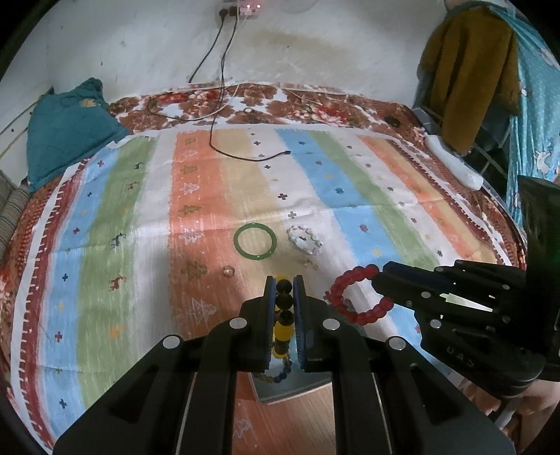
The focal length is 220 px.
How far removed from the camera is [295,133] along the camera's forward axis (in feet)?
2.184

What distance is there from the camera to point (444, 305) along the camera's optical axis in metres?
0.099

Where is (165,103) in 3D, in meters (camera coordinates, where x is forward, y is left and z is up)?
(0.651, 0.473, 0.509)

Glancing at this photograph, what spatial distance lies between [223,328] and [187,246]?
0.940 feet

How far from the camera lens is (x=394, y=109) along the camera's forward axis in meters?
0.949

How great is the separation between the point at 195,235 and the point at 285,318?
279 mm

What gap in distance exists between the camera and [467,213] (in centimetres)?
58.5

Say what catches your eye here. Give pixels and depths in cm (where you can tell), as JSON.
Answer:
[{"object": "small clear bead", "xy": [229, 271]}, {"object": "green bangle", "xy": [255, 241]}, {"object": "red beaded bracelet", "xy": [357, 297]}, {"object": "striped bedspread", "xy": [139, 216], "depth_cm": 33.9}, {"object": "white beaded bracelet", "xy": [304, 239]}]

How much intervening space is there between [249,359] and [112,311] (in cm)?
29.9

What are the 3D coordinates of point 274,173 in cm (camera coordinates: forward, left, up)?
(49.4, 2.1, 13.5)

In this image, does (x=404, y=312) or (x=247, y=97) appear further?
(x=247, y=97)

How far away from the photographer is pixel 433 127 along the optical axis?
3.086 ft

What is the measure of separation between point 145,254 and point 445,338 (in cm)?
37.9

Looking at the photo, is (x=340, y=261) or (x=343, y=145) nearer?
(x=340, y=261)

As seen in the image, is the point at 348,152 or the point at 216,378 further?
the point at 348,152

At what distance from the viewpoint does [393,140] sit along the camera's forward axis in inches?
33.84

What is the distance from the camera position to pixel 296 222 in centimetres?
40.4

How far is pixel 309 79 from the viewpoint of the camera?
866 mm
